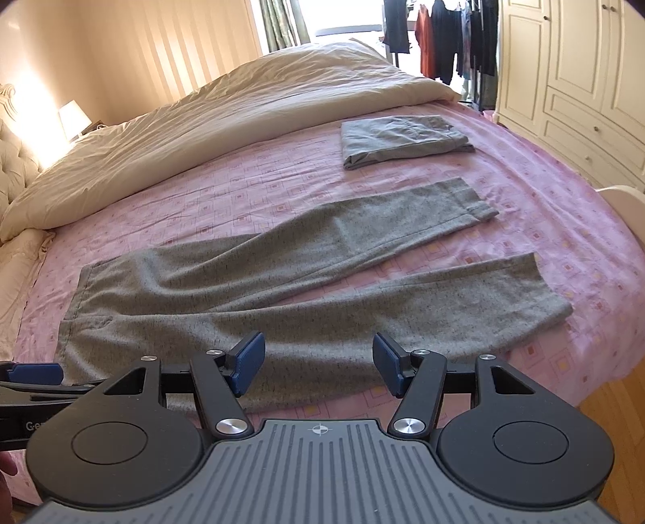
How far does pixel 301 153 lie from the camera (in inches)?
27.23

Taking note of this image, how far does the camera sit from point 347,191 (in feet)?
1.797

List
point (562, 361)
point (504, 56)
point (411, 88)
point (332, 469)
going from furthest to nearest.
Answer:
1. point (504, 56)
2. point (411, 88)
3. point (562, 361)
4. point (332, 469)

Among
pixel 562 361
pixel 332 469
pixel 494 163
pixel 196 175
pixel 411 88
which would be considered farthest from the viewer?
pixel 411 88

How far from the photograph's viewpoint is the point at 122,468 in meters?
0.038

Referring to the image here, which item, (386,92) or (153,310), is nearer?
(153,310)

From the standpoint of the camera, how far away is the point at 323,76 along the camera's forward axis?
38.27 inches

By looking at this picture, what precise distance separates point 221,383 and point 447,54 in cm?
235.9

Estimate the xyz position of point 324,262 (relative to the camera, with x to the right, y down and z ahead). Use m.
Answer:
(0.003, -0.014, 0.428)

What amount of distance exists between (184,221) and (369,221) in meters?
0.381

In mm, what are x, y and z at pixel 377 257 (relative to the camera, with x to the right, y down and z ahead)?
(78, -21, 413)

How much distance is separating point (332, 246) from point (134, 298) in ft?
1.103

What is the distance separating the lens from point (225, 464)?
4.6cm

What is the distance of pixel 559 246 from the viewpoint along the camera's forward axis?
375 mm

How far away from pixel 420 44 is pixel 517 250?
6.954ft

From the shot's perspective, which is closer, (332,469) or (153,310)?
(332,469)

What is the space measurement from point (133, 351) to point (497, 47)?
2712 millimetres

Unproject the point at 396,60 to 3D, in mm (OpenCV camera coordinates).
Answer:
(574, -1622, 1822)

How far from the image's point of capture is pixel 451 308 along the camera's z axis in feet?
1.121

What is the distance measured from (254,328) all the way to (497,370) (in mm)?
318

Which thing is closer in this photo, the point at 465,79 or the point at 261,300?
the point at 261,300

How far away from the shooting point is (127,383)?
7.1 cm

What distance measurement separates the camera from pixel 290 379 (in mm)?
319
